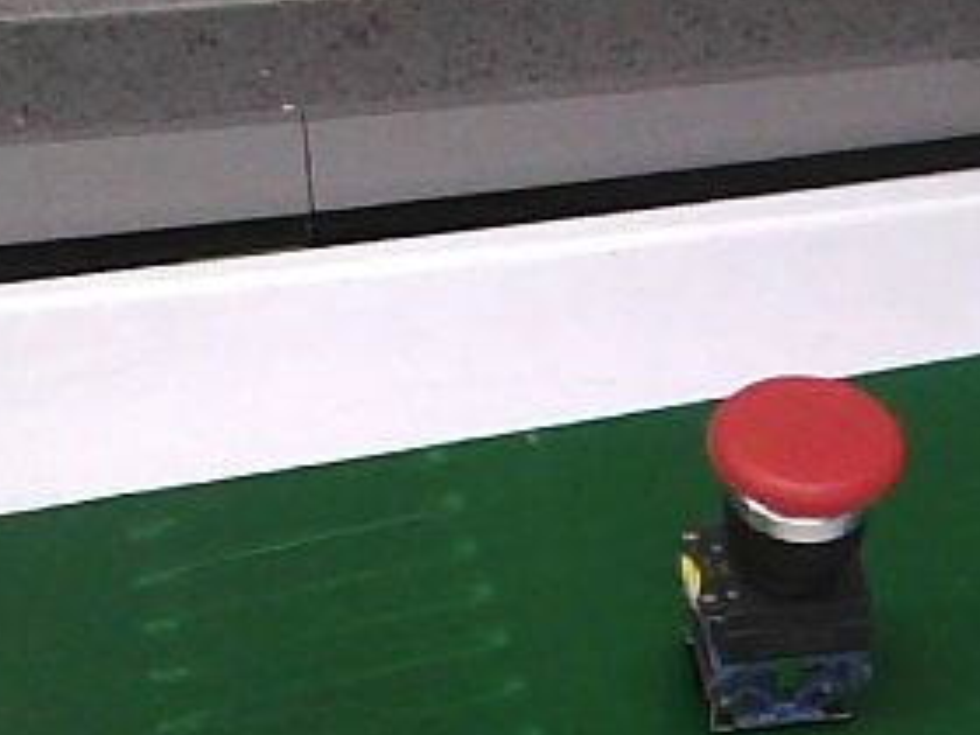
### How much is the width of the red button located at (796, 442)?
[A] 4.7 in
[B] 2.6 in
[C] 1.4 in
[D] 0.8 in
C

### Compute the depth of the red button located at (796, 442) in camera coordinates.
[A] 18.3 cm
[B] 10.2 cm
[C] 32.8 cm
C

